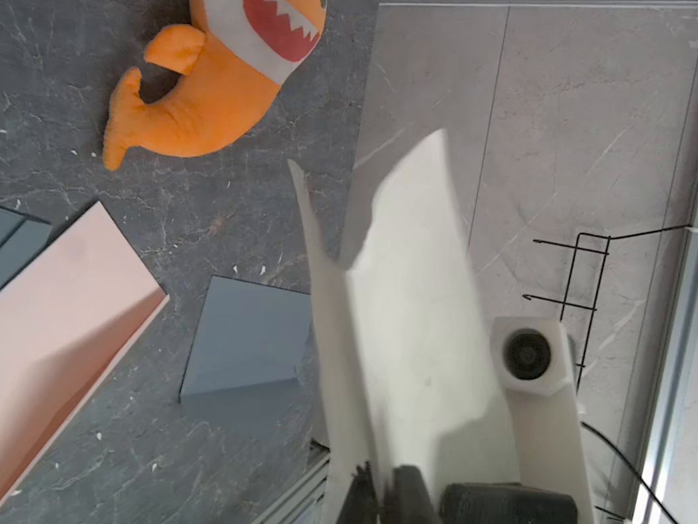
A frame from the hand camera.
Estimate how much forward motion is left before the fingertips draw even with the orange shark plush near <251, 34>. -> 30.5 centimetres
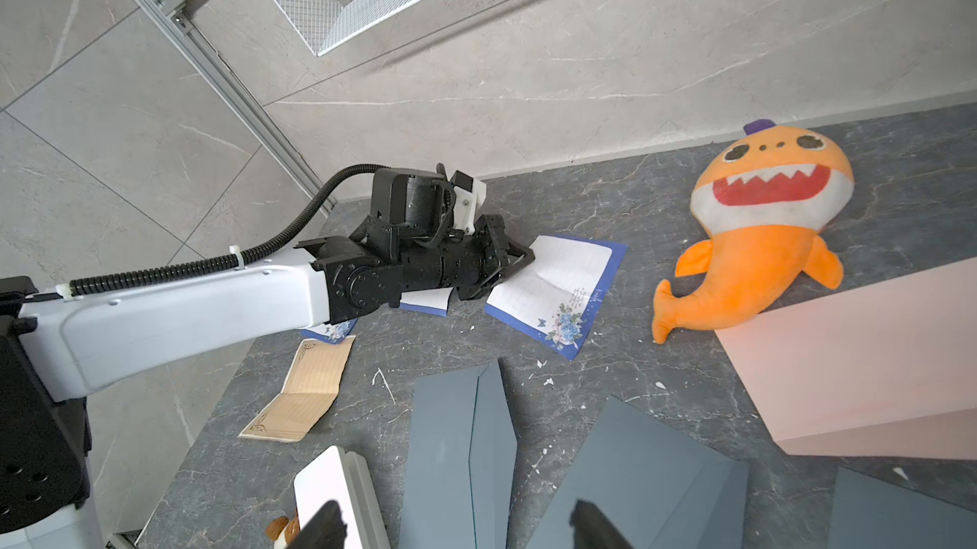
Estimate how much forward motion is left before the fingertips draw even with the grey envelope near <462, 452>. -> 24.0 centimetres
